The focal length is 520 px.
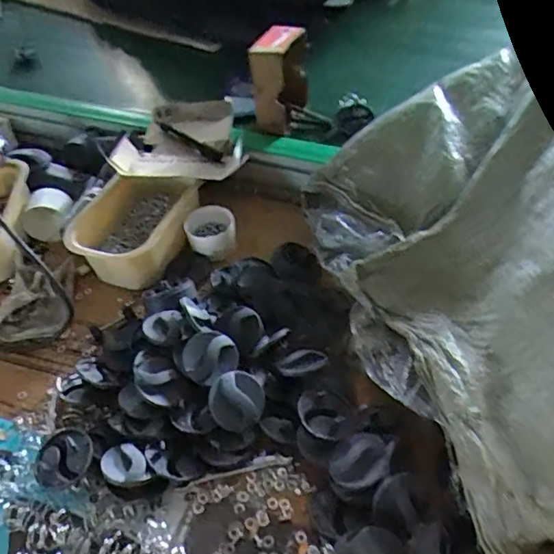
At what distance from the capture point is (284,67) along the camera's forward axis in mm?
732

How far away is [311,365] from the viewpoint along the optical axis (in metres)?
0.54

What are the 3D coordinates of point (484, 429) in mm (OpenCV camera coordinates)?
(162, 119, 403)

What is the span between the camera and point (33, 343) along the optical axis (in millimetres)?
647

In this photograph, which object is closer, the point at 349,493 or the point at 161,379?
the point at 349,493

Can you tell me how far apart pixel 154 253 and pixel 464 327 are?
392 mm

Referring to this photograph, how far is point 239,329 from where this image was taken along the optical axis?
1.899 ft

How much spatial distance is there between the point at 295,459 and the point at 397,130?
424 mm

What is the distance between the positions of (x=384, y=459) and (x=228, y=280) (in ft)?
1.00

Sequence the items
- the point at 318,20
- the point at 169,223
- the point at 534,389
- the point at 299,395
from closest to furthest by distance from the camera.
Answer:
the point at 534,389, the point at 299,395, the point at 169,223, the point at 318,20

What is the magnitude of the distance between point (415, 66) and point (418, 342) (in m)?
0.63

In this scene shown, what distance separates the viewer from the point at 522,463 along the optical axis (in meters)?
0.39

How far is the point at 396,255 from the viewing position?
0.56 meters

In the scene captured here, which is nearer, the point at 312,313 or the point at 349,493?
the point at 349,493

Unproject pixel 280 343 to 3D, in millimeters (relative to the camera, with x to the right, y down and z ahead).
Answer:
(3, 72, 566)

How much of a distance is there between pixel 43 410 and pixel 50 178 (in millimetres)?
402

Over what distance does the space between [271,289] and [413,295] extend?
0.17 m

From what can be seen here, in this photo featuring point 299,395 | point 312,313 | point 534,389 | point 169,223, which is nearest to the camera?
point 534,389

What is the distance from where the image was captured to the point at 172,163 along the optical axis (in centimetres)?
79.1

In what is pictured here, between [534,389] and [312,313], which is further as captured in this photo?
[312,313]

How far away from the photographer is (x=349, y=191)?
0.65m

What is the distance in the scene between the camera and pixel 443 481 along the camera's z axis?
457 mm

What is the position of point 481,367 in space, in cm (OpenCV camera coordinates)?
(17.8, 7.9, 44.8)
